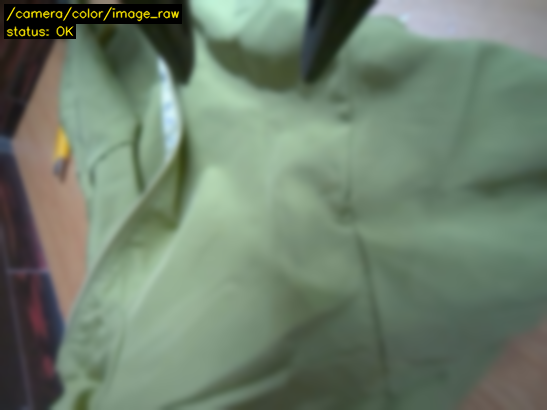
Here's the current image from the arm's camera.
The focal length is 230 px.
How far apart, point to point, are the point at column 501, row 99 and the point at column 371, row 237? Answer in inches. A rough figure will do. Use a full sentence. The point at column 371, row 237 lies at a distance from the point at column 501, row 99 of about 4 in.
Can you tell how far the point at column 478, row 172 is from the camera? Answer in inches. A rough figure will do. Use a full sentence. The point at column 478, row 172 lies at roughly 5 in from the camera.
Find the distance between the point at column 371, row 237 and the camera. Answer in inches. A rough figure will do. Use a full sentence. In this image, the depth of the point at column 371, row 237 is roughly 6 in.
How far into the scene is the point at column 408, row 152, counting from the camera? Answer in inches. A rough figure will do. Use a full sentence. From the viewpoint of this photo, the point at column 408, row 152 is 6 in away.
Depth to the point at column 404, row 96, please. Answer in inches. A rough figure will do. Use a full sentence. The point at column 404, row 96 has a depth from the camera of 6 in.
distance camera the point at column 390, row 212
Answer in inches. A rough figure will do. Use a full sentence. The camera sees the point at column 390, row 212 at a depth of 6 in.
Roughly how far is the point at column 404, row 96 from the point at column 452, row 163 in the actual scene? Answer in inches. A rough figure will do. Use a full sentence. Measured point to point, the point at column 404, row 96 and the point at column 452, row 163 are 2 in apart.
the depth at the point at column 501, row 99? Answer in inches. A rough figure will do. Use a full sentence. Measured from the camera, the point at column 501, row 99 is 5 in away.
